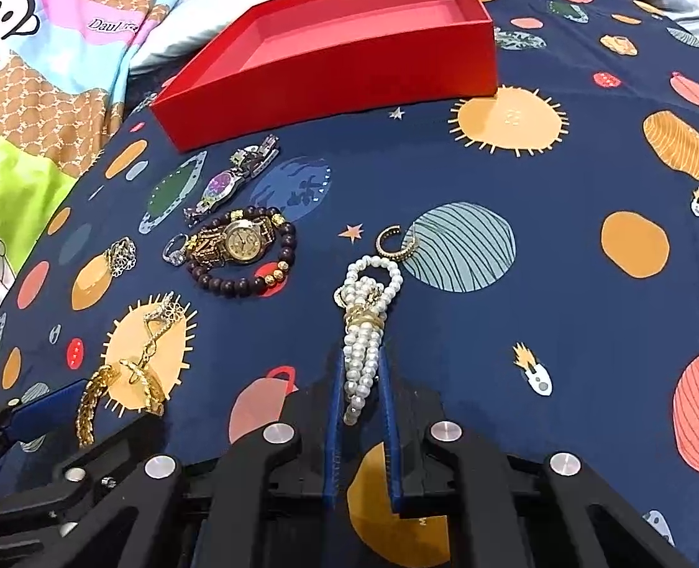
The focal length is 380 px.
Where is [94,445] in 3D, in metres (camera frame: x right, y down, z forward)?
(-0.094, 0.061, 0.110)

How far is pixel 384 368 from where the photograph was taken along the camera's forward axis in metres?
0.109

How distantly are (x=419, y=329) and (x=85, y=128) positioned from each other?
1.790 feet

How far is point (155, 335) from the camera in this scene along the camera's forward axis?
0.595 ft

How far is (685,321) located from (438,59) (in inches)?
7.33

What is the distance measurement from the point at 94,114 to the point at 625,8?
688 mm

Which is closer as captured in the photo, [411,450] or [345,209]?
[411,450]

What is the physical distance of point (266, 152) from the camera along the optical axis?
227 millimetres

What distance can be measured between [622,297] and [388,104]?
17.7 cm

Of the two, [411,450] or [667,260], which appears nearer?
[411,450]

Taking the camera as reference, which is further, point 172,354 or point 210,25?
point 210,25

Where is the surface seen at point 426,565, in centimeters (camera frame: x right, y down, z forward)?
(2.3, 8.9, 9.6)

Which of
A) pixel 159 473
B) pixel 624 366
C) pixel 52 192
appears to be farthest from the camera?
pixel 52 192

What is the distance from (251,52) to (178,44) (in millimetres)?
173

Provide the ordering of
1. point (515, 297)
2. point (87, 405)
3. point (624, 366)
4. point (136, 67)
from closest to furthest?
1. point (624, 366)
2. point (515, 297)
3. point (87, 405)
4. point (136, 67)

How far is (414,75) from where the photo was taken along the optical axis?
203 mm

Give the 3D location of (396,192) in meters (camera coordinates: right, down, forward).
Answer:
(0.023, -0.045, 0.187)

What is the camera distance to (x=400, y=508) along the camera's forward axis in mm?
67

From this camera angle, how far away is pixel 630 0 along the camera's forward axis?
27.2 cm

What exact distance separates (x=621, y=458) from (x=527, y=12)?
0.380 meters

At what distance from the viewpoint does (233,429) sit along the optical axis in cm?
14.2

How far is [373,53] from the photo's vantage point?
0.634ft

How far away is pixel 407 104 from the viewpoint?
0.224m
